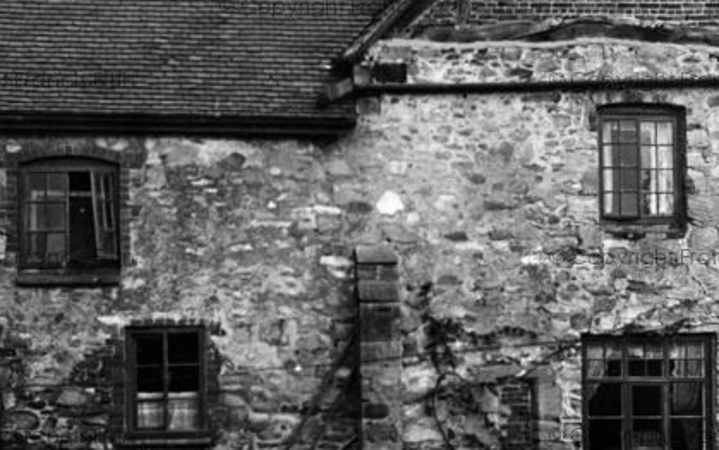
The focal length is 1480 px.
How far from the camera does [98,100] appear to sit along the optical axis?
58.8ft

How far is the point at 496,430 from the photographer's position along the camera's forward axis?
59.1ft

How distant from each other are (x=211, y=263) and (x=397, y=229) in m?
2.31

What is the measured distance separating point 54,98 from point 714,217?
825 centimetres

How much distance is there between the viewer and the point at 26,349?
1748cm

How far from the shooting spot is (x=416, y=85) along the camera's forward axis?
18174 mm

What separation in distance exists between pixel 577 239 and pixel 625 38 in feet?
8.45

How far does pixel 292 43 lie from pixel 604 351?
5.62 metres

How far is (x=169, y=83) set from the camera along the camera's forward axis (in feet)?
60.1

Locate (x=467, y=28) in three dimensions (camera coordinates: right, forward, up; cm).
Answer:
(133, 1827, 242)

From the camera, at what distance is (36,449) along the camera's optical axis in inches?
685

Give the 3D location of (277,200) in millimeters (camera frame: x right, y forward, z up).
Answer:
(-1007, 18063, 304)

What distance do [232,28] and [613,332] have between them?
6295 mm

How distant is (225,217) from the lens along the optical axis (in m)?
18.0

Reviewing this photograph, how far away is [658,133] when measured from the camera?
61.0 feet

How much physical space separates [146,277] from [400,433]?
358cm

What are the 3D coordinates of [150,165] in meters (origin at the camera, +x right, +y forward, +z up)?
(-2.54, 17.91, 0.72)

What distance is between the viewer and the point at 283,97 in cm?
1836
